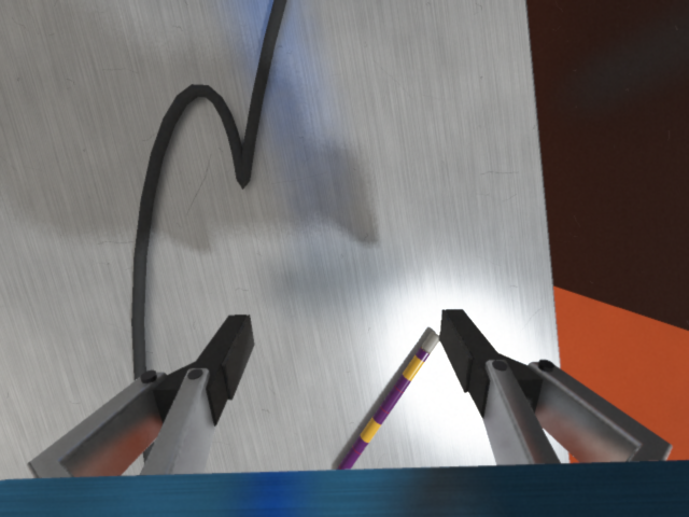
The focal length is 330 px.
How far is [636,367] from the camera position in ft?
4.073

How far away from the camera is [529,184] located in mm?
203

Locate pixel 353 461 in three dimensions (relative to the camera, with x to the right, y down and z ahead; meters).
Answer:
(0.006, 0.135, 0.217)

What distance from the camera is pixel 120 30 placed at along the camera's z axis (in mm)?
186

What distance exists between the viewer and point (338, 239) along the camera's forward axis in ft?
0.671

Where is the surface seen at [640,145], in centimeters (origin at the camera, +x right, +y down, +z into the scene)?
(40.3, -15.4, 44.6)

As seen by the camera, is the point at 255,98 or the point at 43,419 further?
the point at 43,419

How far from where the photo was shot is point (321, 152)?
197 millimetres

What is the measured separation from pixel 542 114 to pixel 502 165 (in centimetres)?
56.1

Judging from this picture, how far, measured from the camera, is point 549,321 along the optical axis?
0.704ft

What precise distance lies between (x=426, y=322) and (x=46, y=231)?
0.244 m

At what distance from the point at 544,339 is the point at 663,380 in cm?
155.9

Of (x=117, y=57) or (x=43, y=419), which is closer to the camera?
(x=117, y=57)

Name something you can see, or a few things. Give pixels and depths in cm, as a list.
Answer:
- pen [390, 401]: 21.2 cm

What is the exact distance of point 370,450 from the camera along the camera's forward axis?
224mm

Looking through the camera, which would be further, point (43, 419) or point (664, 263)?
point (664, 263)

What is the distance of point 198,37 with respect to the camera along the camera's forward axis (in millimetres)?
187

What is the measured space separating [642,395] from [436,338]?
5.203ft
